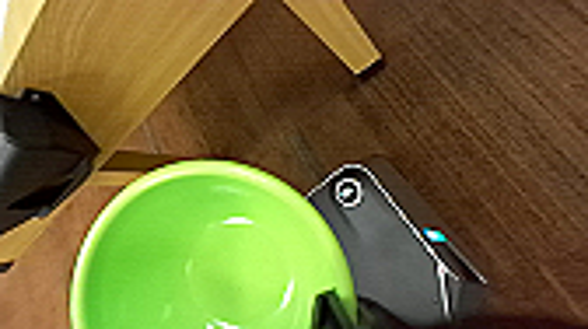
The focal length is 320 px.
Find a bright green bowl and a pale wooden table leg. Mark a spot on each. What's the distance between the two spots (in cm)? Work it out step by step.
Bright green bowl: pixel (211, 253), depth ≈ 16.7 cm
Pale wooden table leg: pixel (327, 15), depth ≈ 61.7 cm
Difference in the image plane ≈ 35.6 cm
Depth difference = 61.7 - 16.7 = 45.0 cm
Straight-line distance = sqrt(difference in the image plane^2 + depth difference^2) = sqrt(35.6^2 + 45.0^2) = 57.4 cm
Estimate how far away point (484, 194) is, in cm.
75.0
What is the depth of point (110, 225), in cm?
14.6
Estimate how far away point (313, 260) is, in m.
0.151
